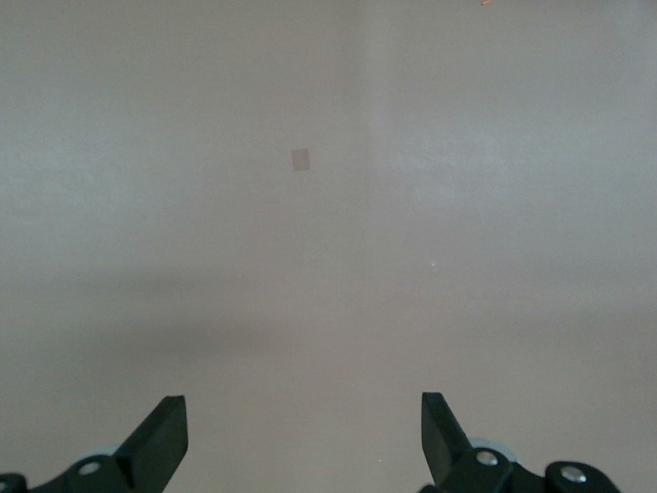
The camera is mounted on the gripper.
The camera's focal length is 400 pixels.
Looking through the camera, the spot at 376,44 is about 54.7 centimetres away.
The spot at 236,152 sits 55.6 centimetres from the camera.
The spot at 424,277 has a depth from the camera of 59.0 centimetres.
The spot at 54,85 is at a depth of 53.4 centimetres.
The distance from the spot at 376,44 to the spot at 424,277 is 33.6 centimetres.
